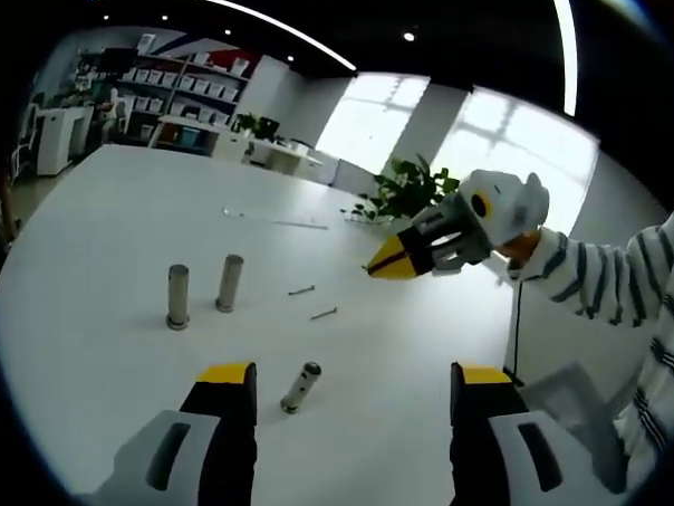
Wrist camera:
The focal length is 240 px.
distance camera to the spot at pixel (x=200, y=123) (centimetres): 248.1
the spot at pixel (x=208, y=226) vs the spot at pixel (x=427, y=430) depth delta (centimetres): 18.7
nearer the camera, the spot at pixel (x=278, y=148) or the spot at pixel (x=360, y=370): spot at pixel (x=360, y=370)
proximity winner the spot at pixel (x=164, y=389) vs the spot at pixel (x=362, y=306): spot at pixel (x=164, y=389)
